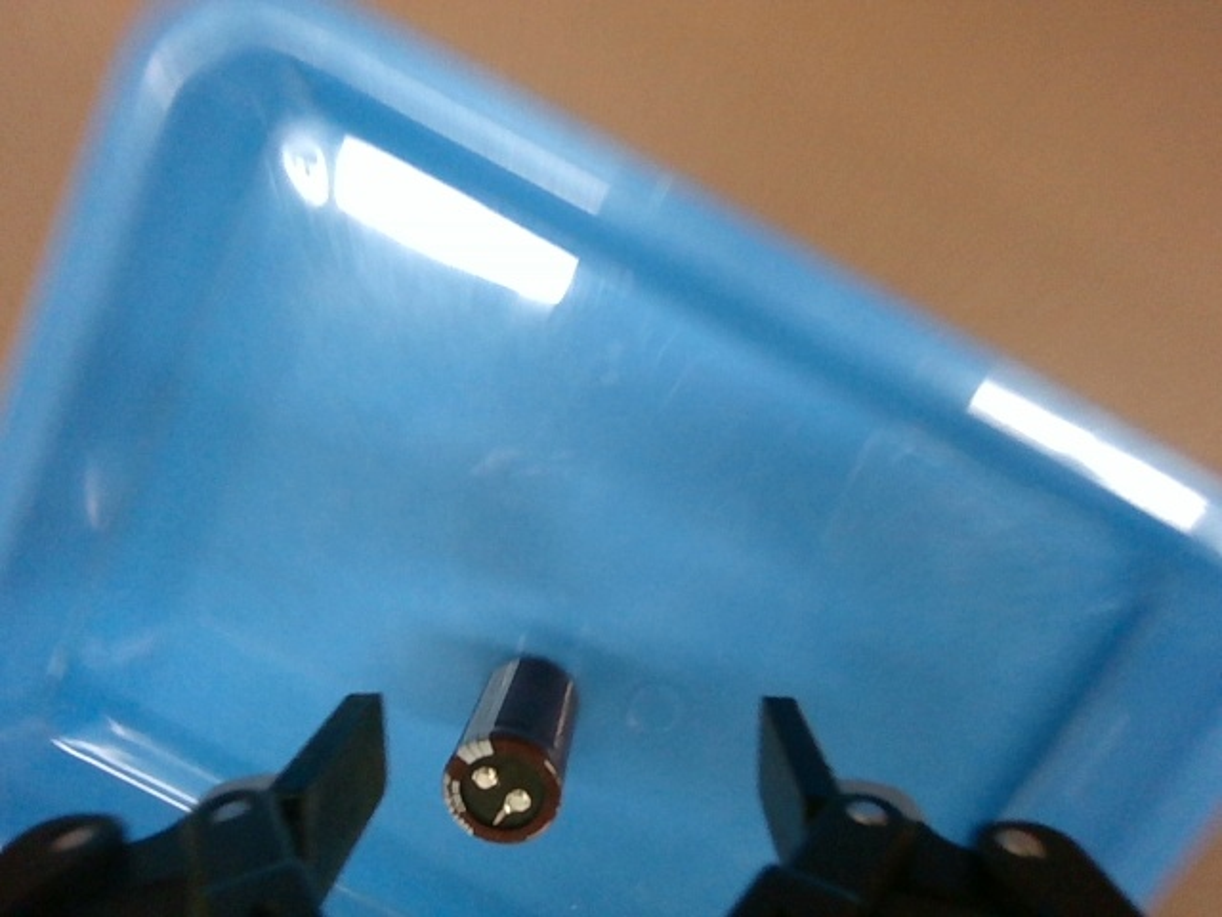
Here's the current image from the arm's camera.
**Question:** The capacitor less wide than 41 mm? Answer yes or no.
**Answer:** Yes

**Question:** From this vantage point, how far off is the blue tray (mm)? Tell me briefly.
**Answer:** I'd estimate 206 mm.

**Question:** how long is the capacitor actually, not in the image
[mm] Tell me briefly.
**Answer:** My estimate is 51 mm.

**Question:** how far is it the capacitor at (512, 747) to the blue tray at (231, 308)
[mm] Tell me briefly.
**Answer:** About 142 mm apart.

